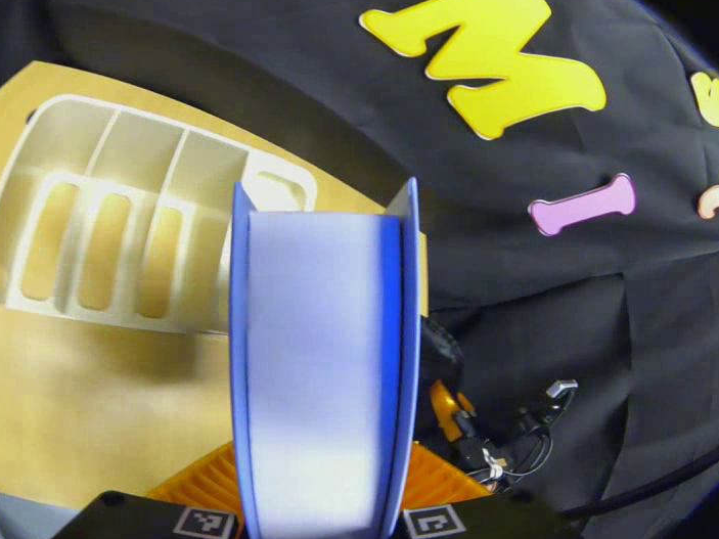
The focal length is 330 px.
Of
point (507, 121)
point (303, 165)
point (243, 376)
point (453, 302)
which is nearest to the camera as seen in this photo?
point (243, 376)

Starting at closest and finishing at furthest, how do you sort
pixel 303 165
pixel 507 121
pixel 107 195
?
pixel 107 195, pixel 507 121, pixel 303 165

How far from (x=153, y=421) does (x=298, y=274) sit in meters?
0.46

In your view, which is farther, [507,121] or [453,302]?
[453,302]

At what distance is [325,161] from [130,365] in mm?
577

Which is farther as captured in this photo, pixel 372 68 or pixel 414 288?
pixel 372 68

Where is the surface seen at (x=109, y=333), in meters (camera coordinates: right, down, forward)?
(-0.333, 0.094, 0.333)

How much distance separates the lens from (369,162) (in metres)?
0.65

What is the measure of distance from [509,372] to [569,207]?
69.5 cm

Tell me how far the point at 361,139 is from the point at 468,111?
8.48 inches

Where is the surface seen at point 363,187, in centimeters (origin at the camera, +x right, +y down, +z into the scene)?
(1.3, -22.4, 76.0)

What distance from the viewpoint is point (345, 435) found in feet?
0.23

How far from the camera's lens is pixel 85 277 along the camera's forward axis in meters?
0.32

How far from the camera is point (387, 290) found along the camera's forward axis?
7.9 cm

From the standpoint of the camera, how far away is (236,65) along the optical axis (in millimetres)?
391

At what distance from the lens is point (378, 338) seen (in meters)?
0.08

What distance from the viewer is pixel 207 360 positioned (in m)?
0.44

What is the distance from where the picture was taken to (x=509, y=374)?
3.372 feet

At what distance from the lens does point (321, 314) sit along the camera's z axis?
0.246ft

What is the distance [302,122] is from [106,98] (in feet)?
1.22

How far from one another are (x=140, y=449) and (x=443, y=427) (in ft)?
1.47

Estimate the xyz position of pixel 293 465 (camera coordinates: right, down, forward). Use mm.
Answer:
(-15, 57, 68)

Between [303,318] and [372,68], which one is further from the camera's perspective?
[372,68]
